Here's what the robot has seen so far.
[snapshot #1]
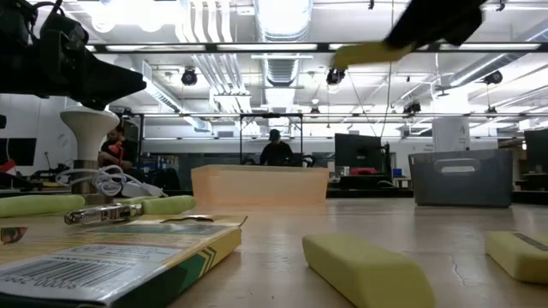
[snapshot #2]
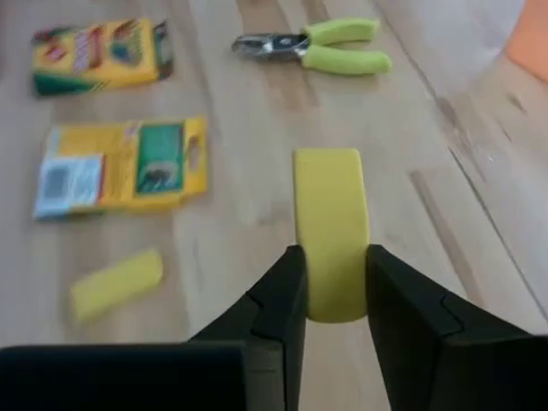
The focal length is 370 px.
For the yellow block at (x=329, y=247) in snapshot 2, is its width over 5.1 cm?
no
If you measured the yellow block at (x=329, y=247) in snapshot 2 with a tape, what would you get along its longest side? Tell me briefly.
Probably 5.4 cm.
